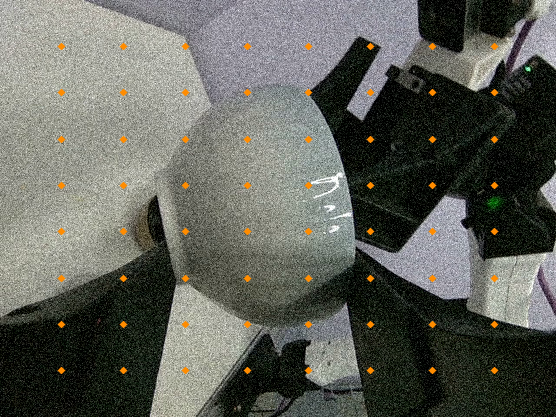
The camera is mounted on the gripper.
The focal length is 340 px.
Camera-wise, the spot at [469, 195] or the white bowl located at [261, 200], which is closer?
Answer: The white bowl located at [261, 200].
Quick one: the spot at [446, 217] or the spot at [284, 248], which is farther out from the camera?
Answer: The spot at [446, 217].
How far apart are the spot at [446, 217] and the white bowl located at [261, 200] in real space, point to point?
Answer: About 71.9cm.
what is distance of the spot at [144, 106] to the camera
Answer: About 62.7cm.
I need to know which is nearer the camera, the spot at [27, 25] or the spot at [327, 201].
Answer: The spot at [327, 201].
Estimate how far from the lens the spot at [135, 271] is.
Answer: About 10.4cm.
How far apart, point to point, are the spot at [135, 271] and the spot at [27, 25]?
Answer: About 54.8cm.
